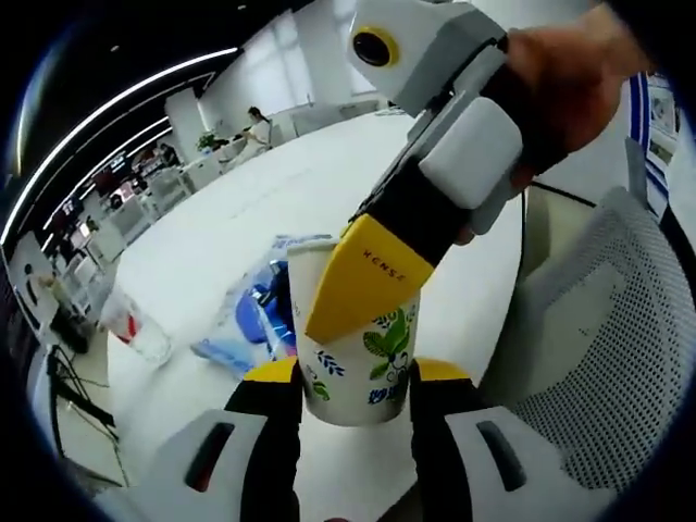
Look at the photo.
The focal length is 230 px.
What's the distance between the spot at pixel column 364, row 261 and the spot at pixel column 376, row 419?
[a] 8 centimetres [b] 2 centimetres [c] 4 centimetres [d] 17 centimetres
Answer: [a]
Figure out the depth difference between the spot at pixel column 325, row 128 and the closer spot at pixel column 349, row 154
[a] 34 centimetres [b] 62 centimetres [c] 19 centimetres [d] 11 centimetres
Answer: [b]
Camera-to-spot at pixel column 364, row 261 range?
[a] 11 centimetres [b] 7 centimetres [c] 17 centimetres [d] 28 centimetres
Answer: [b]
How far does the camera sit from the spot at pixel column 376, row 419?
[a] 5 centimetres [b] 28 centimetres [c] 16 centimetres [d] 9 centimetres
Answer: [d]
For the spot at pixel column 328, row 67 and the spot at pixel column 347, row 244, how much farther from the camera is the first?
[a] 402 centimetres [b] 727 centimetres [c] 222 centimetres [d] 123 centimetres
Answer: [c]
